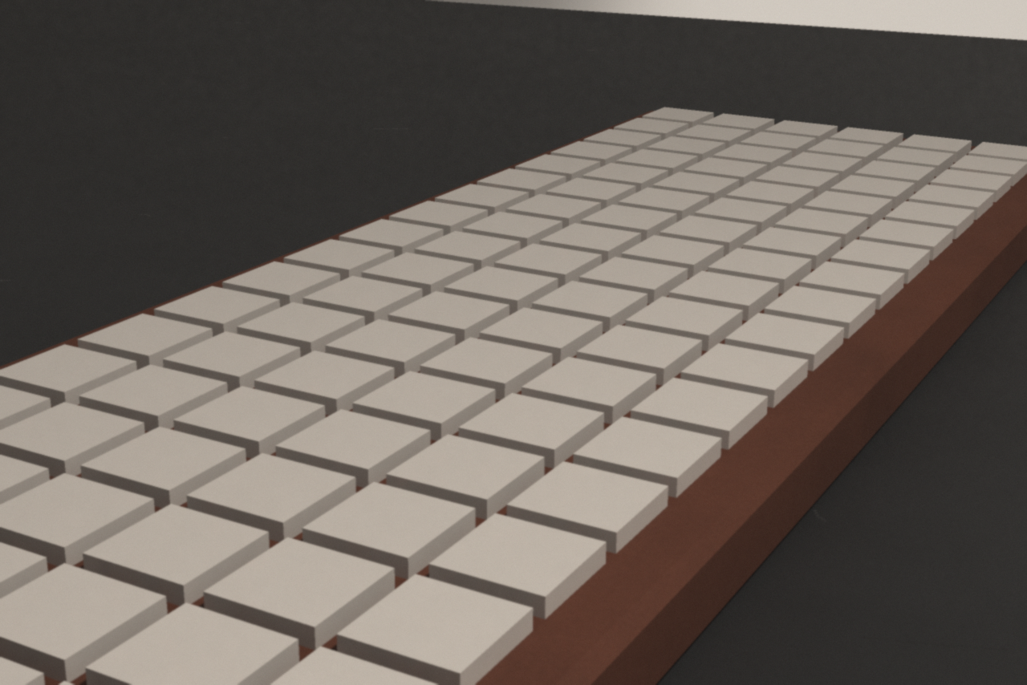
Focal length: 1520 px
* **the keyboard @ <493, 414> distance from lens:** 22.8 cm.
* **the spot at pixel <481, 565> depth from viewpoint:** 18.3 cm.
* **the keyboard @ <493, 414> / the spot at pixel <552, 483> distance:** 2.6 cm.
